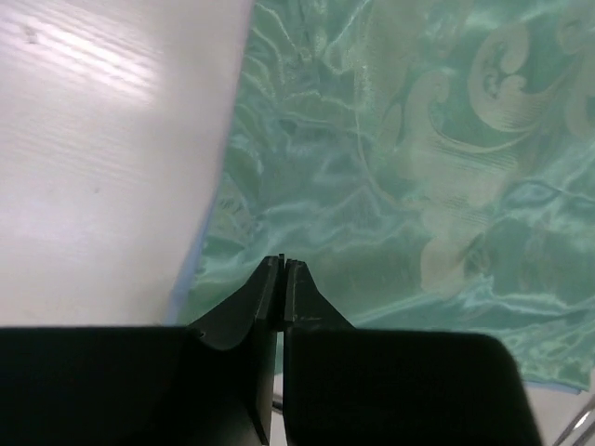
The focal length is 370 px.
need distance the spot at pixel column 341, row 141 to the spot at pixel column 380, row 163
Report lengths in centimeters. A rough figure will do.
3 cm

i need the depth for the spot at pixel column 508, row 330
Report lengths in centimeters. A rough figure will do.
37 cm

40 cm: is the spot at pixel column 380, row 163 farther than that from the camera? (Y/N)
N

